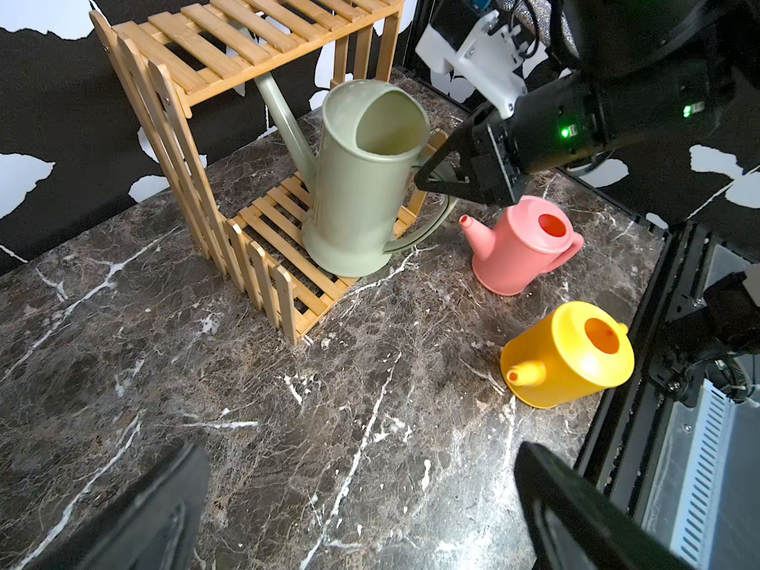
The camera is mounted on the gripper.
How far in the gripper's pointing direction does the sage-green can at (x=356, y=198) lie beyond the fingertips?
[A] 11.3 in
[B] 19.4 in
A

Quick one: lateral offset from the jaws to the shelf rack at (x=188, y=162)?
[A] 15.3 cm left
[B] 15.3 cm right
A

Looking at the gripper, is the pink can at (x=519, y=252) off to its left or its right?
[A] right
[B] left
A

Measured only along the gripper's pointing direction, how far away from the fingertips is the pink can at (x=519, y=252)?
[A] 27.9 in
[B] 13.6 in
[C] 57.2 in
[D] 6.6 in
B

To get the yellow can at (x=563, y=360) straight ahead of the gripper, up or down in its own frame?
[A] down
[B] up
A

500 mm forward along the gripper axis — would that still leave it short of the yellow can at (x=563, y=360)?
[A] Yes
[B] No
B

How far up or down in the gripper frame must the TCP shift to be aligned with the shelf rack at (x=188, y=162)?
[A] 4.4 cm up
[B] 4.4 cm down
A

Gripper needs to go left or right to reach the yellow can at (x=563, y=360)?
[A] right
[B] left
A

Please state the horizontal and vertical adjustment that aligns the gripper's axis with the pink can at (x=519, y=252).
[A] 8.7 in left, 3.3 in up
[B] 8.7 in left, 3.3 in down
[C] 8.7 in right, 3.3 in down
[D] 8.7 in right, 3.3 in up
C

